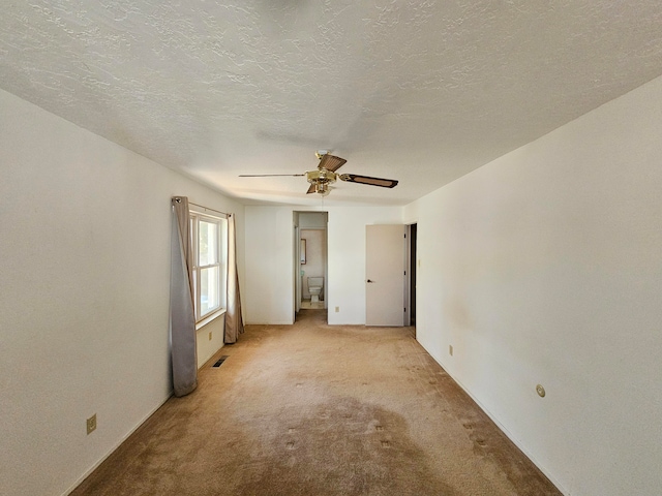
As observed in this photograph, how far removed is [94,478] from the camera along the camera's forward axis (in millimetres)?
1706

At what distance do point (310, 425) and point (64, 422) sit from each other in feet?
5.29

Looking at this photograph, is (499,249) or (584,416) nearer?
(584,416)

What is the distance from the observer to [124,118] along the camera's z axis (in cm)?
158

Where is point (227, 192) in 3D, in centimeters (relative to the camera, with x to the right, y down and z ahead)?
(-149, -79, 382)

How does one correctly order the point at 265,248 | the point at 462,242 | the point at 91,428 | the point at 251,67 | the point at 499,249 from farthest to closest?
the point at 265,248, the point at 462,242, the point at 499,249, the point at 91,428, the point at 251,67

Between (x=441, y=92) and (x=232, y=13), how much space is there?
3.09 feet

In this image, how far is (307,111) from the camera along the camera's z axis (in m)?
1.46

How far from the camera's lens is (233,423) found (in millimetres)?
2264

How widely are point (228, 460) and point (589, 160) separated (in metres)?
2.93

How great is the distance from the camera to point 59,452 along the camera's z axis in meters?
1.54

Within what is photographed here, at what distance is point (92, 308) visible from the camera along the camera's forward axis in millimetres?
1785

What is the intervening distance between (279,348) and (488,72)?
3835 mm

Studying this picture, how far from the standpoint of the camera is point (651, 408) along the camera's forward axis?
1189 millimetres

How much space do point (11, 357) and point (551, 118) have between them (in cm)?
312

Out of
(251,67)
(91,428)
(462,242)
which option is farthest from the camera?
(462,242)

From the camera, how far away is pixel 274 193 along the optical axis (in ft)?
12.4

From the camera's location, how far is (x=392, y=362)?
3.46m

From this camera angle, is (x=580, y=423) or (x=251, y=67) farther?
(x=580, y=423)

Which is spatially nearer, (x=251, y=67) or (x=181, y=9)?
(x=181, y=9)

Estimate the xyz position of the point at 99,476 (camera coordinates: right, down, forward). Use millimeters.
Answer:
(-1490, 1477, 1723)

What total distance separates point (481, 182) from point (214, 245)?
358 cm

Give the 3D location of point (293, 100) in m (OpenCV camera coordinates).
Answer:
(-0.19, -0.75, 1.35)
